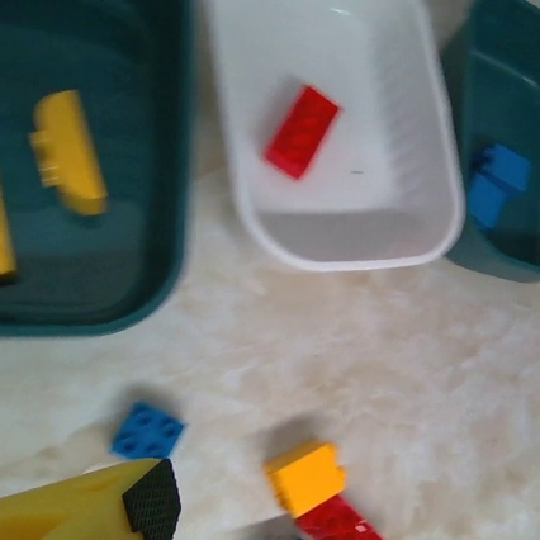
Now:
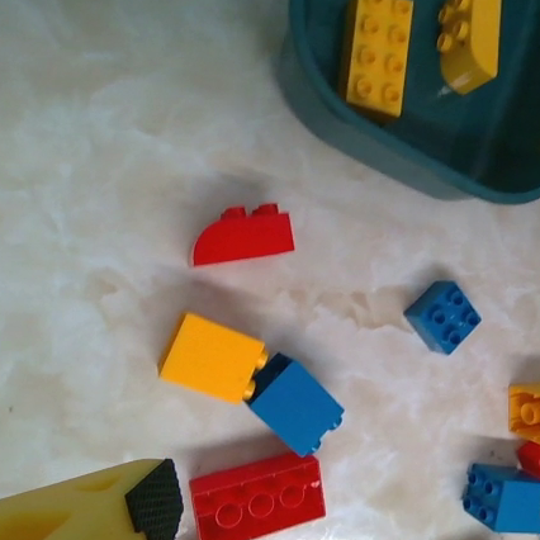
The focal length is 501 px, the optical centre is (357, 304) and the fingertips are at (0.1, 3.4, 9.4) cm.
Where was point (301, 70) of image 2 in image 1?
out of view
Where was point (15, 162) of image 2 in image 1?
out of view
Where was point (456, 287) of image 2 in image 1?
[145, 405]
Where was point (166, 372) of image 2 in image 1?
out of view
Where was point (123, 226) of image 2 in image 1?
out of view
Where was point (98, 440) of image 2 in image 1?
out of view
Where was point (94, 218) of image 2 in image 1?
out of view
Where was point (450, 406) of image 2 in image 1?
[200, 512]
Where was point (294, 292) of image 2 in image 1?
out of view
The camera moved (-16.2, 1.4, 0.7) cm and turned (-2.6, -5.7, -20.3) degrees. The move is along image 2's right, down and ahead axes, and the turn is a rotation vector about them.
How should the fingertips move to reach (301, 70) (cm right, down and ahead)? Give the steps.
Same point in image 1: out of view, so can't triangulate
Depth by eye ≈ 21.0 cm
Right of the camera = (x - centre x) · depth / focal length = (301 - 357) · 21.0 / 501 = -2.3 cm
Down from the camera = (y - centre y) · depth / focal length = (70 - 304) · 21.0 / 501 = -9.8 cm
Offset = (right, down, depth) - fingertips = (-2.3, -9.8, 21.0) - (0.1, 3.4, 9.4) = (-2.4, -13.2, 11.6) cm
Between the fingers? no
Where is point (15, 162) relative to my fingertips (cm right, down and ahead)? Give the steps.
Same point in image 1: out of view, so can't triangulate
Depth by eye ≈ 22.0 cm
Right of the camera ≈ -15.3 cm
Down from the camera ≈ -6.3 cm
Offset = (right, down, depth) - fingertips = (-15.3, -6.3, 22.0) - (0.1, 3.4, 9.4) = (-15.4, -9.7, 12.6) cm
Between the fingers? no
